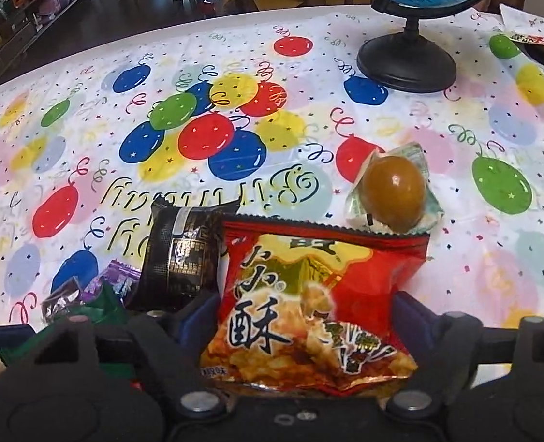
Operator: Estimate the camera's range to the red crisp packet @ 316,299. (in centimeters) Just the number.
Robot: 12
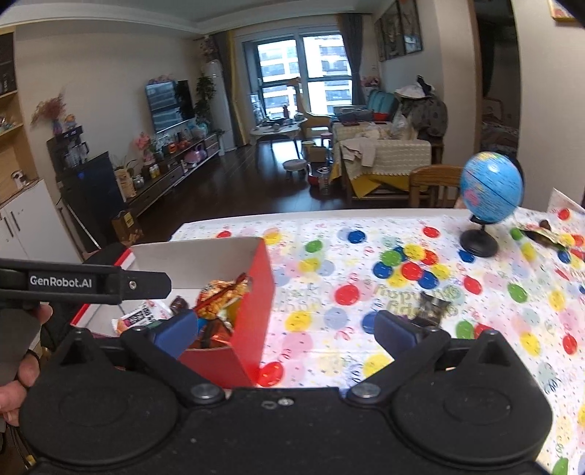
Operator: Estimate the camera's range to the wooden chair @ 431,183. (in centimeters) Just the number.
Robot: 85
